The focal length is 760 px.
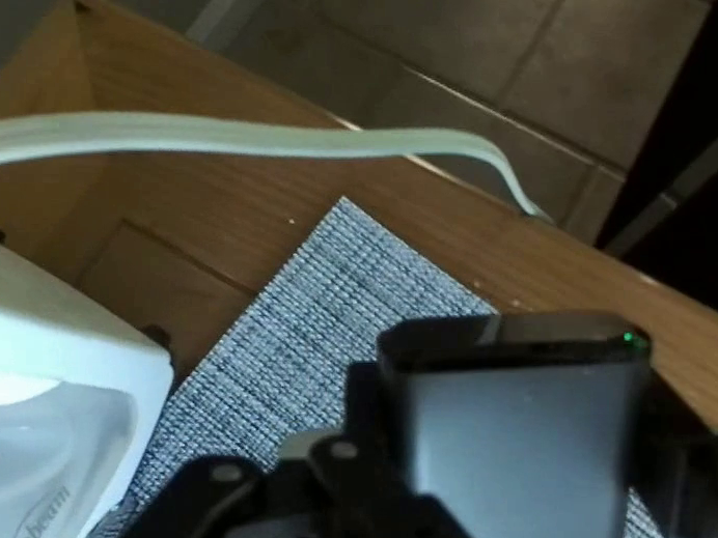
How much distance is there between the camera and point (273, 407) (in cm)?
27.6

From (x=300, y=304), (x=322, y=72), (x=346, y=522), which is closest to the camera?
(x=346, y=522)

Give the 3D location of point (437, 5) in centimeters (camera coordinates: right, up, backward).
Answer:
(11.8, 39.5, -116.9)

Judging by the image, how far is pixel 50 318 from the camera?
7.75 inches

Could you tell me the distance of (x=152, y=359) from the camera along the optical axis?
0.238 meters

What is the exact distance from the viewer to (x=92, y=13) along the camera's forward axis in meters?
0.327

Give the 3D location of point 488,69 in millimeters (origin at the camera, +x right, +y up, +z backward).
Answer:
(190, 293, -1140)

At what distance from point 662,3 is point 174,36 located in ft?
3.475

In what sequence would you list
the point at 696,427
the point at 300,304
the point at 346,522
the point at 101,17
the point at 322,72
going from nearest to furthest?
the point at 346,522 → the point at 696,427 → the point at 300,304 → the point at 101,17 → the point at 322,72

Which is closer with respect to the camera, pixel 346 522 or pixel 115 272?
pixel 346 522

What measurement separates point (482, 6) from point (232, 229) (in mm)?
980

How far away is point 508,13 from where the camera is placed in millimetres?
1169

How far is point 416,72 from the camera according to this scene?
1.136m

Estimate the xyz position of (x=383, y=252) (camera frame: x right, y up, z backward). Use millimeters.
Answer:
(9, 6, -294)

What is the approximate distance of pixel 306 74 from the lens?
3.701 feet

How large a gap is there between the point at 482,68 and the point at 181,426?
968 millimetres

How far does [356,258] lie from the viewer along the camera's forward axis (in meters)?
0.294

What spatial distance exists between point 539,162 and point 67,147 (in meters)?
1.013

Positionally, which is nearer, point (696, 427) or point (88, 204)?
point (696, 427)

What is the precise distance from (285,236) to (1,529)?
14.1cm

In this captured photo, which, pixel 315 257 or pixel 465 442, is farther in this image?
pixel 315 257

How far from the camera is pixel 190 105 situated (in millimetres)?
315
